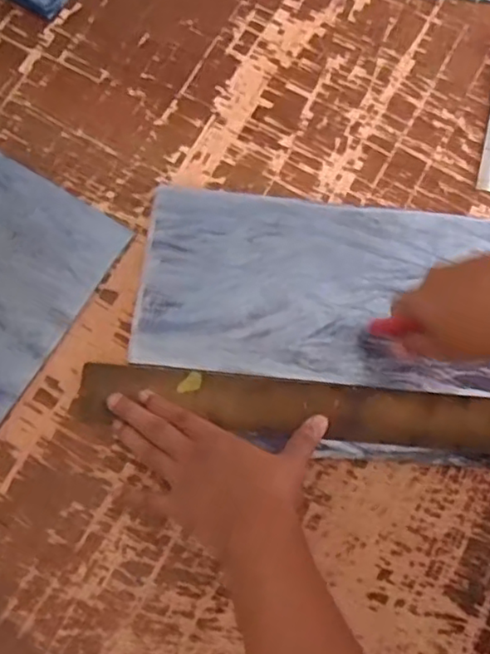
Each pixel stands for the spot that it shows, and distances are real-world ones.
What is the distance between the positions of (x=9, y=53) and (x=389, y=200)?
41.9 centimetres

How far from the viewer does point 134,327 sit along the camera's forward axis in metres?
0.58

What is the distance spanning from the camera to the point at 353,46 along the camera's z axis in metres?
0.64

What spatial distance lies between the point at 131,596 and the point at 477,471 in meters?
0.31

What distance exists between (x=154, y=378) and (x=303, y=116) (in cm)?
29.9

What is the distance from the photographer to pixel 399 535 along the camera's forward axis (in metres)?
0.55

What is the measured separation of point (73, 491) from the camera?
558 millimetres

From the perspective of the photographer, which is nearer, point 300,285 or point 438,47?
point 300,285

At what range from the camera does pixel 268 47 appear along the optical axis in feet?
2.09

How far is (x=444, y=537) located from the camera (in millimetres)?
547

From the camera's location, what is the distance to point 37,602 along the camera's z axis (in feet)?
1.77

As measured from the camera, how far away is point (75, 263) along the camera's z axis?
1.922 feet

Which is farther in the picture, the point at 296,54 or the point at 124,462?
the point at 296,54

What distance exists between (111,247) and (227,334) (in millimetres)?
138

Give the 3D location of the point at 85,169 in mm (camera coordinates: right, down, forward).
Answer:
(-157, -155, 615)

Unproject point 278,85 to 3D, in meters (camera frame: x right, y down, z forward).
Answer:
(0.035, -0.249, 0.630)

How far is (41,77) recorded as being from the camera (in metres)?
0.64

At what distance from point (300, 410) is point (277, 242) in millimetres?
157

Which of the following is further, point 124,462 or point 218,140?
point 218,140

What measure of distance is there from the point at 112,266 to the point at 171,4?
296 millimetres

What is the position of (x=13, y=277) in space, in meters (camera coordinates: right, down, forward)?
(-0.211, -0.046, 0.583)
